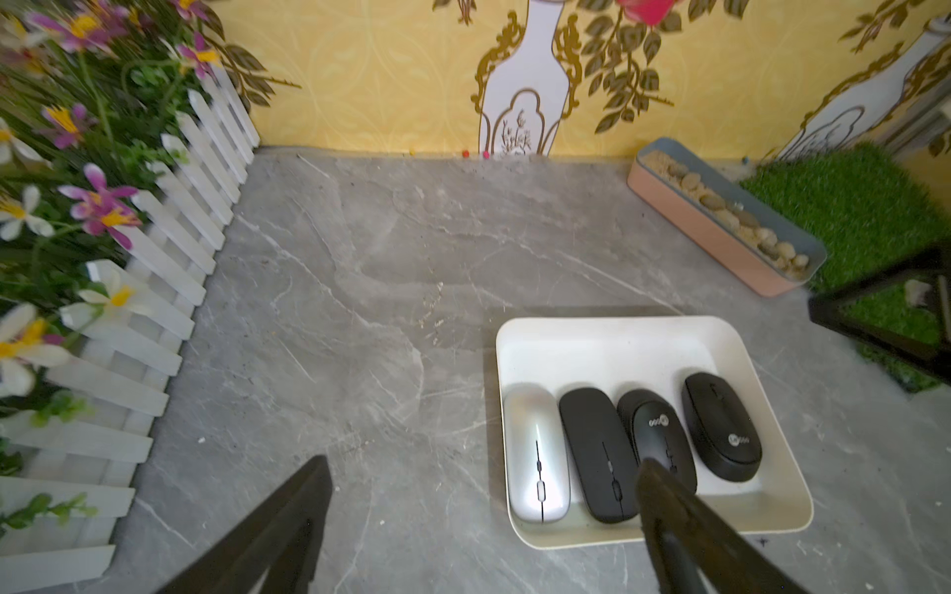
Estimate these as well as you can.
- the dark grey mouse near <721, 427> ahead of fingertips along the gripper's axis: 6.6 in
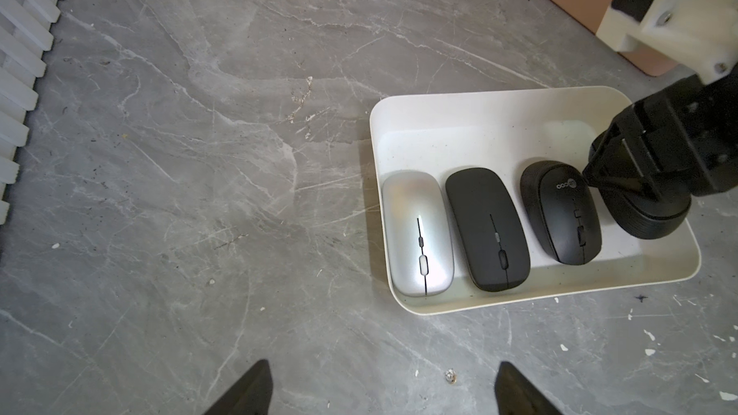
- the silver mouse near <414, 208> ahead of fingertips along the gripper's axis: 6.4 in
